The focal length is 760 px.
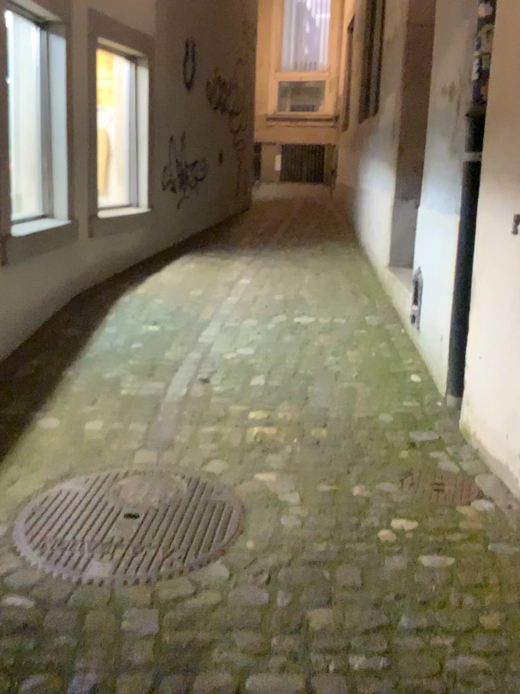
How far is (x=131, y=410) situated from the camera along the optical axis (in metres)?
3.25

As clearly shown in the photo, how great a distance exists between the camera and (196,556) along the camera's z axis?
2209 millimetres

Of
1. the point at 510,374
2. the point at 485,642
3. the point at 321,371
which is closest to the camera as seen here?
the point at 485,642

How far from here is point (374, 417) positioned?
321 cm

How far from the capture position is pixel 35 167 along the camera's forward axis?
444 centimetres

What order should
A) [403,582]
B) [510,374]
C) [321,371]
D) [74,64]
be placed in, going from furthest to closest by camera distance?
[74,64] → [321,371] → [510,374] → [403,582]

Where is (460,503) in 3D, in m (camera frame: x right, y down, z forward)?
(0.66, 0.51, 2.55)

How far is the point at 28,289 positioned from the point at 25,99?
46.3 inches

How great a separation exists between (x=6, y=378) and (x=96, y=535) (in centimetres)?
144

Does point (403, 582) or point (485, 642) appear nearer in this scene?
point (485, 642)

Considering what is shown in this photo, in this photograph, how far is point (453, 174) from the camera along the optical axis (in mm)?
3278

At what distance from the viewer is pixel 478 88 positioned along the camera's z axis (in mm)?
2840

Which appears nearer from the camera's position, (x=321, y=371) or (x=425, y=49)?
(x=321, y=371)

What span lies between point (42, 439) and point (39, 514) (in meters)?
0.56

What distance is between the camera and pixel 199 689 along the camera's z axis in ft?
5.65

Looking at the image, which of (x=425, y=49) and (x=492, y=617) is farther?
(x=425, y=49)

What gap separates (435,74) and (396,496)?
2.13 m

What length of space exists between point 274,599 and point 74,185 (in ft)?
11.4

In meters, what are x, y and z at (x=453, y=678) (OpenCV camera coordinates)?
(0.44, 0.74, 1.78)

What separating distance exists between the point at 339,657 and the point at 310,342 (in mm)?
2407

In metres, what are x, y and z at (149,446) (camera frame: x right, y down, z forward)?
(-0.42, 0.38, 2.94)

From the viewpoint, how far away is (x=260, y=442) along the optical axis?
298 cm

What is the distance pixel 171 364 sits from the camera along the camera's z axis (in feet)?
12.5
